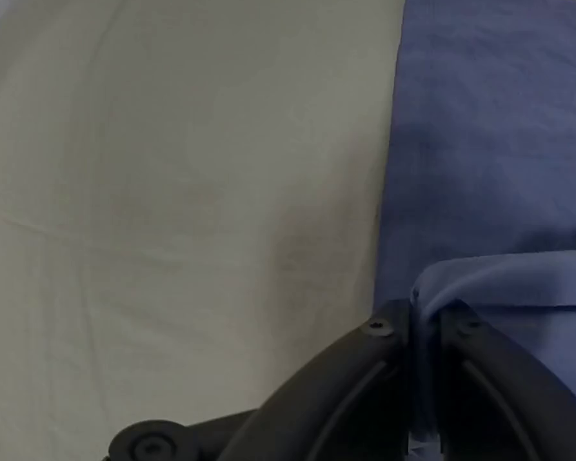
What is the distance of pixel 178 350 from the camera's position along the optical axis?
174 mm

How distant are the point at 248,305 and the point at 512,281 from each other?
0.370 feet

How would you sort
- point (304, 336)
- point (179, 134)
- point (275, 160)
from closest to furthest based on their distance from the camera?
point (304, 336) < point (275, 160) < point (179, 134)

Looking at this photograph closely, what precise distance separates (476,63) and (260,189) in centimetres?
14.2

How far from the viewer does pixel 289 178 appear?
18.5 centimetres

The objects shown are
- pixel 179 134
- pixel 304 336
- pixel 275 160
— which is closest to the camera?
pixel 304 336

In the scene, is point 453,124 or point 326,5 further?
point 326,5

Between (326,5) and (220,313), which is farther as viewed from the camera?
(326,5)

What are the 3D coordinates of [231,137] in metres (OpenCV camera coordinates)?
(-0.033, -0.050, 0.204)

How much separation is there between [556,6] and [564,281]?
19.8 cm

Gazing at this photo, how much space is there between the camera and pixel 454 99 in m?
0.171

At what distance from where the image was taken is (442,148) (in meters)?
0.165

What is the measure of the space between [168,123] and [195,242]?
83 mm

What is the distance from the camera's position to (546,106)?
154mm

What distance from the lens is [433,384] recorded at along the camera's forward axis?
0.092m

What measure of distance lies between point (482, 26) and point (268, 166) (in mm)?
160

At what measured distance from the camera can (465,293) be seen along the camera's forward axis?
0.388 ft

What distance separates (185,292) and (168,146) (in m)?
0.087

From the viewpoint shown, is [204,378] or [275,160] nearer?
[204,378]

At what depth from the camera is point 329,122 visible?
18.9 cm

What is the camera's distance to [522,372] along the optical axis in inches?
2.53

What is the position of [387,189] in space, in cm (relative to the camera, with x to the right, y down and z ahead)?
(4.6, -1.9, 16.6)

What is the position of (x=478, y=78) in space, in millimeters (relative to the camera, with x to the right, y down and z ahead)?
(104, -84, 171)
